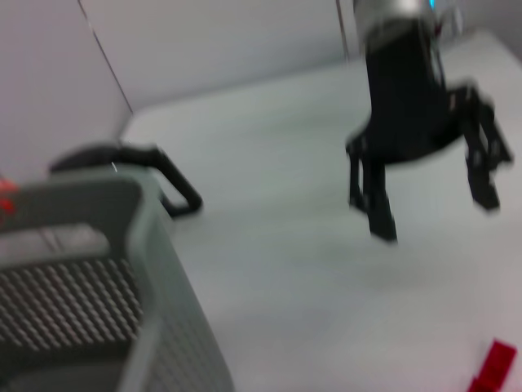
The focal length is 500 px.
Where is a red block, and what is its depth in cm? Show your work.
Position in the image: (493, 367)
Edge pixels: (483, 365), (505, 376)
Span in pixels = √((505 - 483)² + (376 - 365)²) = 25 px
True span ≈ 1.6 cm
Depth = focal length · true span / span in pixels = 500 · 1.6 / 25 = 32.0 cm
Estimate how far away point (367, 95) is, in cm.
72.1
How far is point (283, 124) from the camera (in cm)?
72.1
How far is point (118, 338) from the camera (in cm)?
40.2
